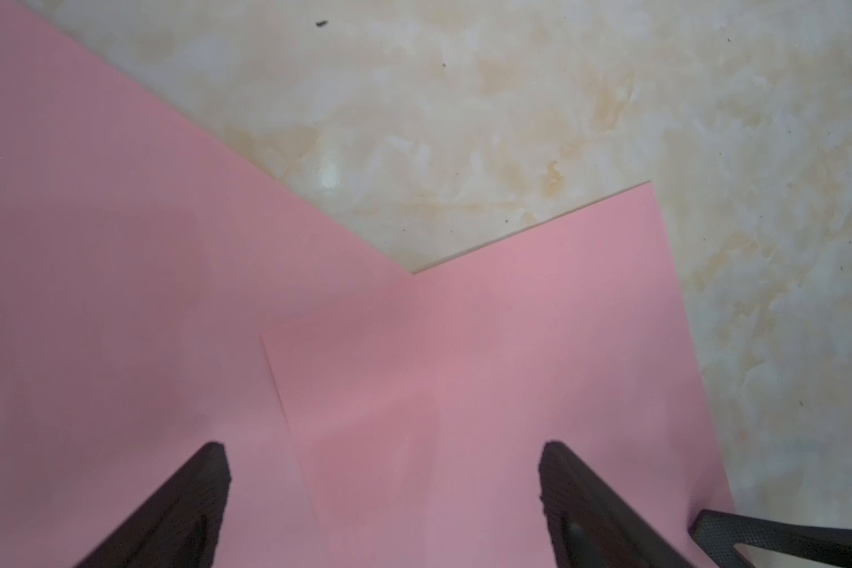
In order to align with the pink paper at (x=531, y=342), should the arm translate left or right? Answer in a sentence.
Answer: Compared with the jaws, the pink paper at (x=531, y=342) is off to the right.
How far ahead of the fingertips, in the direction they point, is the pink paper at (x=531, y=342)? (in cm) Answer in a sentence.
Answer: The along-axis distance from the fingertips to the pink paper at (x=531, y=342) works out to 5.8 centimetres.
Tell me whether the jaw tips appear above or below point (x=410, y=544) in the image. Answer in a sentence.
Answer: In the image, the jaw tips are above point (x=410, y=544).
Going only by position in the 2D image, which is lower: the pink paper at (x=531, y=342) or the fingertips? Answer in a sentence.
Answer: In the 2D image, the fingertips appear lower than the pink paper at (x=531, y=342).
